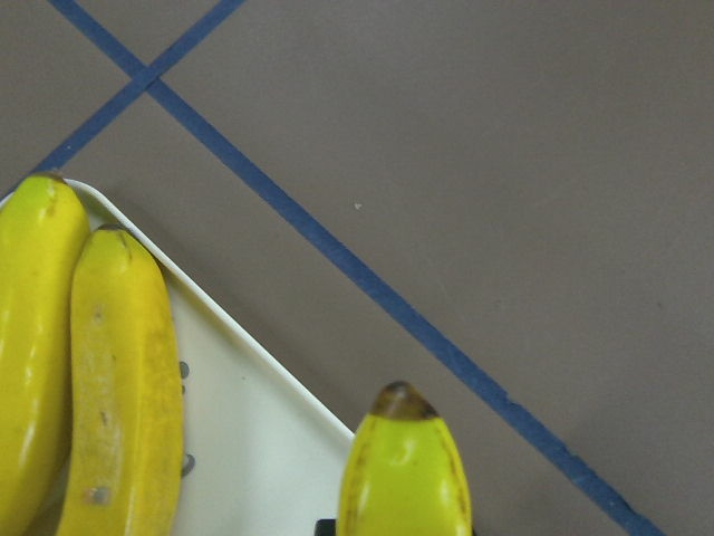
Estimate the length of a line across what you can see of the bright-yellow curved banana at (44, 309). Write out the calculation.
Actual size ≈ 12.9 cm
Edge pixels: (44, 173), (44, 497)
Apparent size = 497 - 173 = 324 px
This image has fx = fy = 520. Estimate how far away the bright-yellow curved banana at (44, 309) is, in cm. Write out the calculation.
Distance = focal length * actual size / apparent size = 520 * 12.9 / 324 = 20.7 cm
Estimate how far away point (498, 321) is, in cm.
23.4
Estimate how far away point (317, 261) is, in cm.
24.4
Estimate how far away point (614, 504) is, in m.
0.215
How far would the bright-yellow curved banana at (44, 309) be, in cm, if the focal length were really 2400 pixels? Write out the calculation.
Distance = focal length * actual size / apparent size = 2400 * 12.9 / 324 = 95.6 cm
